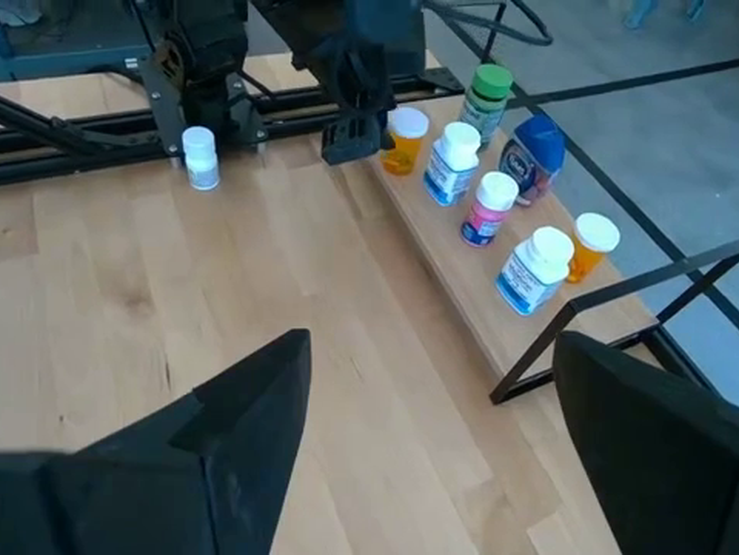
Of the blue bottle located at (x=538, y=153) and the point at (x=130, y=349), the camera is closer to the point at (x=130, y=349).
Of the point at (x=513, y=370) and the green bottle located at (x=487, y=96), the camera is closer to the point at (x=513, y=370).
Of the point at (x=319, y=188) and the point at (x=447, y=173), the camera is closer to the point at (x=447, y=173).
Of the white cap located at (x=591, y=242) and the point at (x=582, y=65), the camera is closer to the white cap located at (x=591, y=242).
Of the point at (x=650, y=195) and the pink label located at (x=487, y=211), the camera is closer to the pink label located at (x=487, y=211).
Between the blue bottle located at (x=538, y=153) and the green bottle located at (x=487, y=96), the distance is 9.2 cm.
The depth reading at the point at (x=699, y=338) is 164.7 cm.
